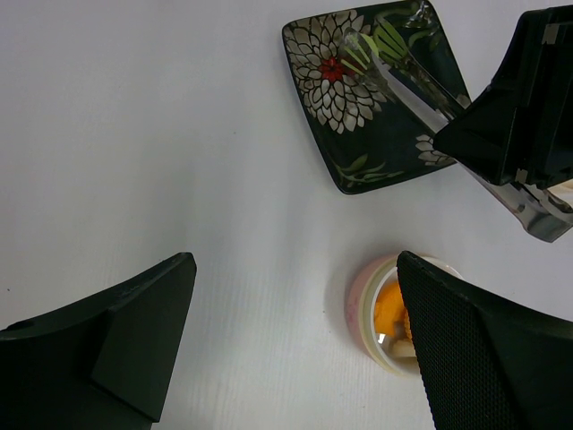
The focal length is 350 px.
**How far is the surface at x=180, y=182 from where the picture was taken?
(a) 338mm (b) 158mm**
a

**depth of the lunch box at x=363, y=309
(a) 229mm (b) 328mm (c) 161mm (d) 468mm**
b

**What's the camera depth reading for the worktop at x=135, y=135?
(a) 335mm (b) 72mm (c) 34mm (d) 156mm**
a

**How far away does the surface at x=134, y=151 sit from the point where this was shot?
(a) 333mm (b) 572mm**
a

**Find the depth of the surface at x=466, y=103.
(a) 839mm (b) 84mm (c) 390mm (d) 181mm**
c

